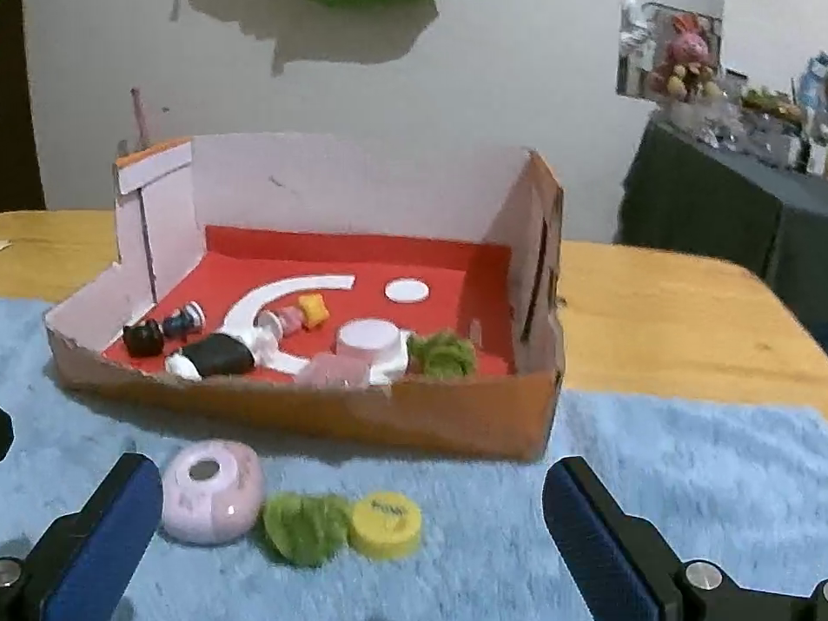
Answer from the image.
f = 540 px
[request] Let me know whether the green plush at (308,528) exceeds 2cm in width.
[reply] yep
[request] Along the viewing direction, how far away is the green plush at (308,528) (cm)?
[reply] 19.0
